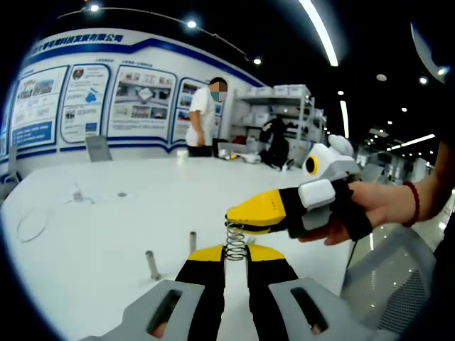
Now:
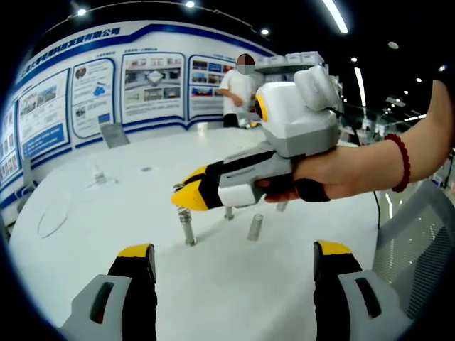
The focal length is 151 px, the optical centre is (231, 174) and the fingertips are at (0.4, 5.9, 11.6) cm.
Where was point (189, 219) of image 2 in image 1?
[153, 254]
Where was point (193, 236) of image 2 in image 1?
[157, 271]
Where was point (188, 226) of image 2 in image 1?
[152, 261]
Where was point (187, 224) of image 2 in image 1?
[151, 259]
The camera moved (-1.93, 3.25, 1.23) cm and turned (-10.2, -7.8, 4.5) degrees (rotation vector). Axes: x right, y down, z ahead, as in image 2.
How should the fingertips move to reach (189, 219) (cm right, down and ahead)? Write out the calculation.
Match in image 1: (153, 254)
Lens distortion: too large to triangulate
Depth by eye ≈ 18.1 cm
Right of the camera ≈ -5.4 cm
Down from the camera ≈ 5.9 cm
Offset = (right, down, depth) − fingertips = (-5.4, 5.9, 18.1) − (0.4, 5.9, 11.6) = (-5.8, 0.0, 6.5) cm
Would closing now pinch that exact spot? no
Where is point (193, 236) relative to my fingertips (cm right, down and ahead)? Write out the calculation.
Match in image 1: (157, 271)
Lens distortion: too large to triangulate
Depth by eye ≈ 19.8 cm
Right of the camera ≈ -5.4 cm
Down from the camera ≈ 9.0 cm
Offset = (right, down, depth) − fingertips = (-5.4, 9.0, 19.8) − (0.4, 5.9, 11.6) = (-5.8, 3.1, 8.2) cm
Would closing now pinch that exact spot? no
